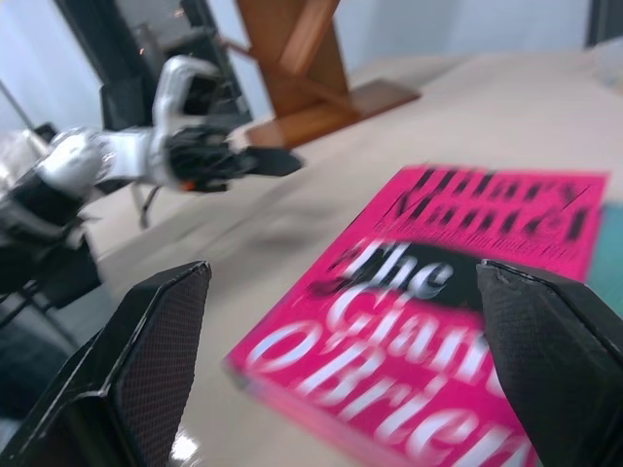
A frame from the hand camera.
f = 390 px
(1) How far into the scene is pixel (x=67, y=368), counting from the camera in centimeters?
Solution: 6.1cm
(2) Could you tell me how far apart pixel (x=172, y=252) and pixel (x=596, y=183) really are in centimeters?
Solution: 41.7cm
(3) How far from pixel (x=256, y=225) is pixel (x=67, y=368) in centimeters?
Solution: 39.5cm
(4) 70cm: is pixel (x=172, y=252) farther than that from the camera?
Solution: No
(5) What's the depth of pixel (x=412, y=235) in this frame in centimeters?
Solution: 26.9cm
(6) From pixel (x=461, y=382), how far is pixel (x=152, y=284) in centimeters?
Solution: 15.1cm
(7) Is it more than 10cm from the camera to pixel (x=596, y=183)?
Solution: Yes
